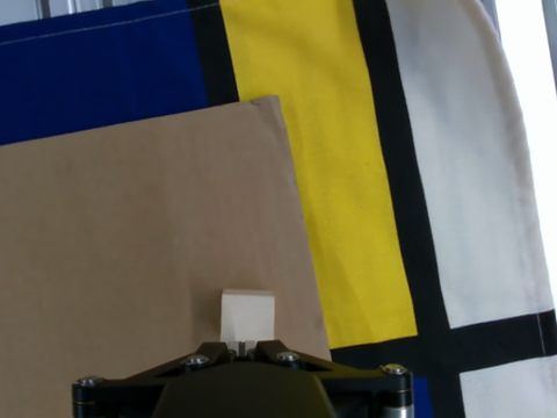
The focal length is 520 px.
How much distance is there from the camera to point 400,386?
12.9 centimetres

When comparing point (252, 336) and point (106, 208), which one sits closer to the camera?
point (252, 336)

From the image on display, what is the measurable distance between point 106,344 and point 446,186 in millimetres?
234

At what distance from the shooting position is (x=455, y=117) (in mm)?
340

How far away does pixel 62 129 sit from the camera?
325 mm

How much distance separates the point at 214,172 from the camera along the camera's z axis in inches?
12.85

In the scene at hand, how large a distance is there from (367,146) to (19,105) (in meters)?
0.22

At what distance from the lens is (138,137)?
1.066 feet

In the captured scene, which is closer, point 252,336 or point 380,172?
point 252,336

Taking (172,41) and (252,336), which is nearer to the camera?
(252,336)

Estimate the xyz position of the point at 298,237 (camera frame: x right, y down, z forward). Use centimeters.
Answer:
(1.3, 1.8, 32.8)

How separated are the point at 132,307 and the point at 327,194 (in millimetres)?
141

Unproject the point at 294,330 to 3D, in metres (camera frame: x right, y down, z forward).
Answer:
(0.010, 0.075, 0.325)

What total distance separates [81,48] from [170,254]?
0.468 ft

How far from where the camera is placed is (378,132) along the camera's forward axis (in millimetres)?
337

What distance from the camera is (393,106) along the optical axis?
0.34 meters

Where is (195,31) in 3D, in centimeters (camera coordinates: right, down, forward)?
(-5.3, -11.2, 33.3)

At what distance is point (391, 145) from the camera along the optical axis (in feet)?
1.11

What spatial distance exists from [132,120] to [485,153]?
0.22 m

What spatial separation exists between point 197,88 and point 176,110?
0.02 meters

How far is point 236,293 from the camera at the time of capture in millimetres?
305
